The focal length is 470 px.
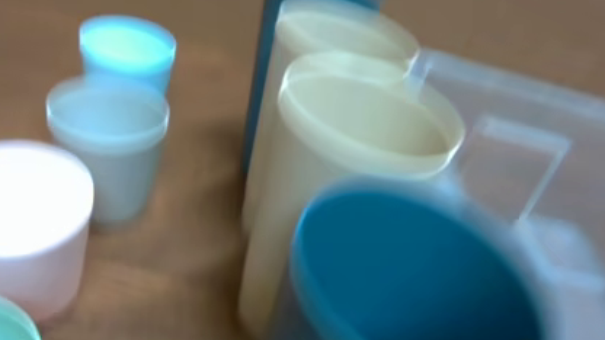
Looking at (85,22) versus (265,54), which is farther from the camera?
(85,22)

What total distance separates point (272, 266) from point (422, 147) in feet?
0.343

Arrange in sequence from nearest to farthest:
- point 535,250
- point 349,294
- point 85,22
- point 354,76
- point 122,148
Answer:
point 349,294, point 354,76, point 122,148, point 535,250, point 85,22

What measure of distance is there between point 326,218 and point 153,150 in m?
0.179

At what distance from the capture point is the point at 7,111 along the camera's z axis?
41.2 centimetres

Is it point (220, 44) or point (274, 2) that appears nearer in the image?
point (274, 2)

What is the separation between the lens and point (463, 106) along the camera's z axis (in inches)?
16.59

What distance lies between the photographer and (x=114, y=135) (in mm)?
356

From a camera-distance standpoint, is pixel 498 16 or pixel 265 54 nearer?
pixel 265 54

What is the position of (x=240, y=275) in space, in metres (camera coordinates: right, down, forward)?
(-0.045, 0.077, 0.340)

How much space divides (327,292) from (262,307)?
3.38 inches

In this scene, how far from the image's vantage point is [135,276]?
31.4cm

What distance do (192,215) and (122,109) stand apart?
9.6cm

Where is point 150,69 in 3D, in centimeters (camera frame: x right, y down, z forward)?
(-12.0, -7.9, 37.4)

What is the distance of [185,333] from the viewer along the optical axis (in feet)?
0.952

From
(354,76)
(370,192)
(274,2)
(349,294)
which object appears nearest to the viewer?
(370,192)

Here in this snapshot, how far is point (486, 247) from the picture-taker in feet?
0.593

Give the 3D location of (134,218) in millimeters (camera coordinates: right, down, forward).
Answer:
(-127, 37, 352)

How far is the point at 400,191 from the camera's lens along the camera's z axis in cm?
18.6

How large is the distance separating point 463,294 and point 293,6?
0.214 m

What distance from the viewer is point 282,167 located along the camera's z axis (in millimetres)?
224

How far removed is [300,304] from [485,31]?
56.6 cm

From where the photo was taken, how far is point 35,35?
1.725ft
